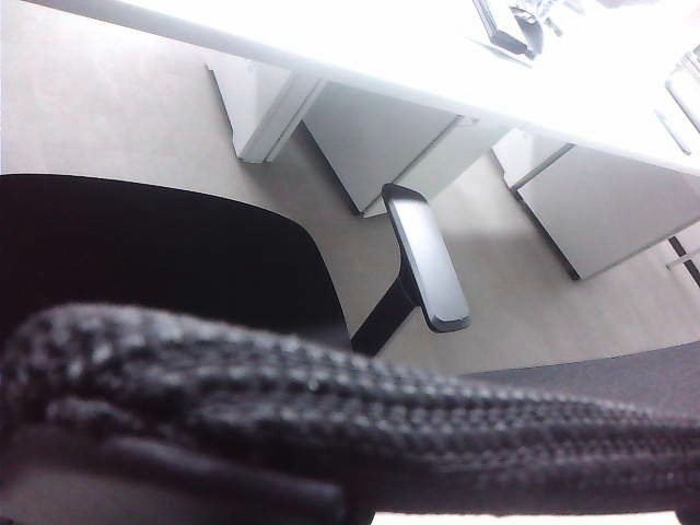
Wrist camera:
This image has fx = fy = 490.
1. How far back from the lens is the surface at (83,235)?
Roughly 1.9 feet
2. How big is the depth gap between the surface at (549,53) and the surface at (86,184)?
Roughly 1.9 feet
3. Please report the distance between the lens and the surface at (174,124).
Roughly 4.8 feet
